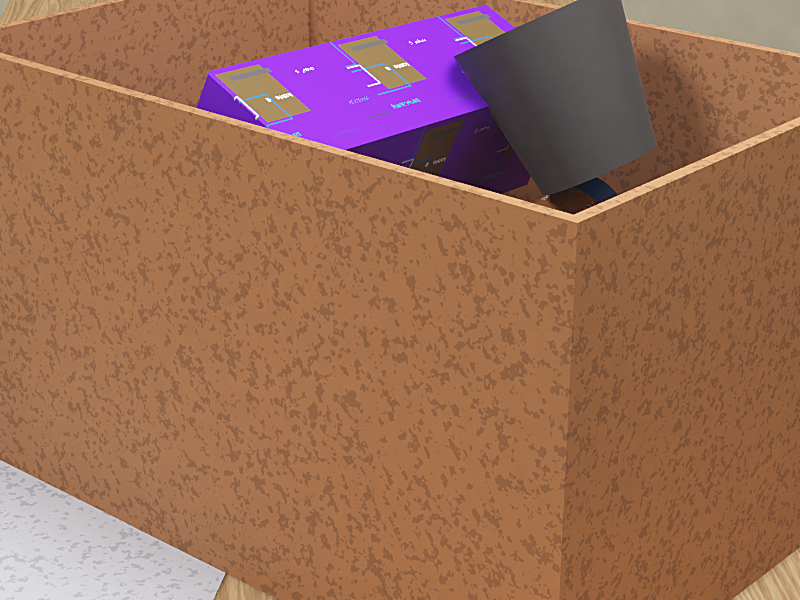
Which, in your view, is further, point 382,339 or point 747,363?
point 747,363

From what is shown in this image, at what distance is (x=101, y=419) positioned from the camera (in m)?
0.870

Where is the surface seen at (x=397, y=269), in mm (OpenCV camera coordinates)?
(-1, -12, 708)

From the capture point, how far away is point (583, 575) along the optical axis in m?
0.711

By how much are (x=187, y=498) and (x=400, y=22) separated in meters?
0.316

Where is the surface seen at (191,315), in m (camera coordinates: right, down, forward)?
(-0.092, 0.007, 0.801)

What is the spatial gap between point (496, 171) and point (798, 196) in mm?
185

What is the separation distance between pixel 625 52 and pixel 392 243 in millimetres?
194

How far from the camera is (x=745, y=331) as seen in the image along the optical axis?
763 mm

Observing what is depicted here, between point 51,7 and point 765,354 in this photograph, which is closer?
point 765,354

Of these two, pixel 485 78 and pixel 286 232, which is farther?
pixel 485 78

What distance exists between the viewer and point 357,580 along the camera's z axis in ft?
2.554

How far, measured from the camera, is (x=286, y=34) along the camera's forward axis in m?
1.047

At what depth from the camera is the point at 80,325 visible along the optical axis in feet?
2.818

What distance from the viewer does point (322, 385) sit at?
757mm

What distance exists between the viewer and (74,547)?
0.860 meters

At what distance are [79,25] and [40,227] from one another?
0.421 feet
